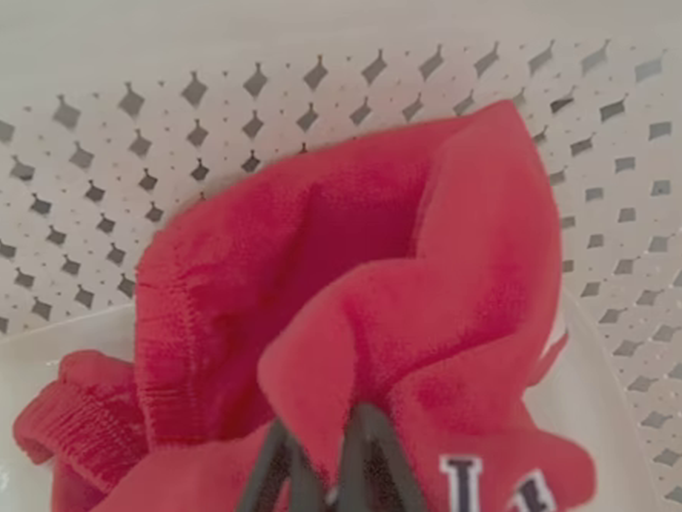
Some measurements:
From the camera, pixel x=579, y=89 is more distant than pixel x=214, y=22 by 3.0 cm.
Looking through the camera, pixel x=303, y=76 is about 14.4 cm away.
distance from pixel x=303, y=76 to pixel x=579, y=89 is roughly 5.9 cm
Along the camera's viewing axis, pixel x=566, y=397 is 22.9 cm out.
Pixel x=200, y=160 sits 15.6 cm from the camera.
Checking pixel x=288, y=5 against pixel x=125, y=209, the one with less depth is pixel x=288, y=5.
